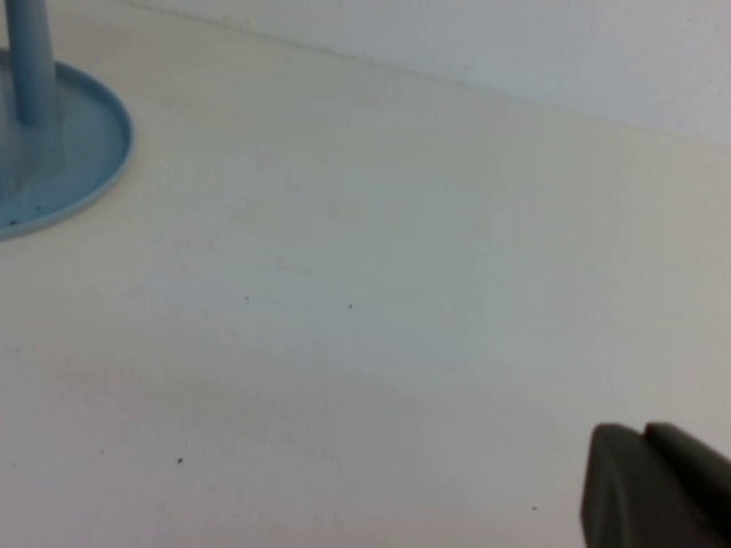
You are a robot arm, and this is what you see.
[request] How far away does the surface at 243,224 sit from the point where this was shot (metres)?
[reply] Roughly 0.369 metres.
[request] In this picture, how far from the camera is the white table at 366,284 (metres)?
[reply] Roughly 0.354 metres.
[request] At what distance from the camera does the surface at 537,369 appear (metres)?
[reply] Roughly 0.335 metres.
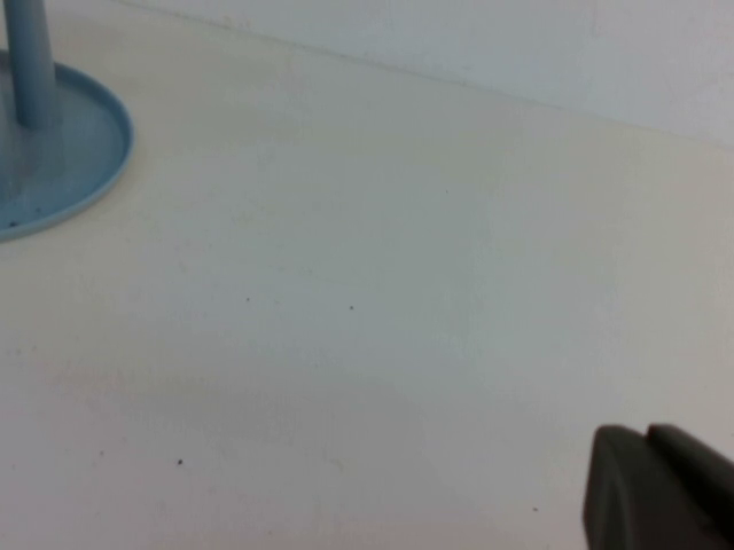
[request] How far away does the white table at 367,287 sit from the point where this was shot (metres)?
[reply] Roughly 0.354 metres.
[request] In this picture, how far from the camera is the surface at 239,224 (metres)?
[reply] Roughly 0.369 metres.
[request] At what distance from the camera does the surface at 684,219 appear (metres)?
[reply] Roughly 0.458 metres.
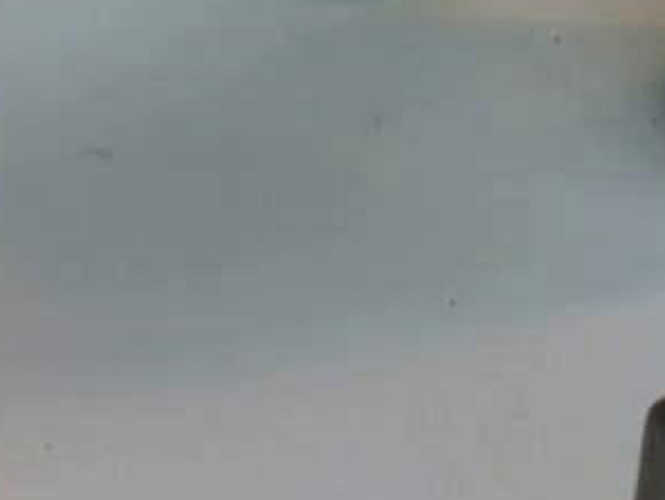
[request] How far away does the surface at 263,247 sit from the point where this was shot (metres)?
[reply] Roughly 0.279 metres.
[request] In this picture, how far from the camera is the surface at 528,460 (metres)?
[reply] Roughly 0.275 metres.
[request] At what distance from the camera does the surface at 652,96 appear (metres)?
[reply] Roughly 0.321 metres.
